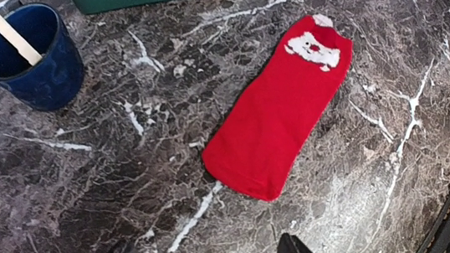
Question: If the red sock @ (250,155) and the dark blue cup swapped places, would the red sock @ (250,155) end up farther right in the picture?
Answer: no

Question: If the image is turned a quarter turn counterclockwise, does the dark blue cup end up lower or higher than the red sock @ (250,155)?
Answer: lower

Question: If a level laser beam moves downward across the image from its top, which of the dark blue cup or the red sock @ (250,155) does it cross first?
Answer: the dark blue cup

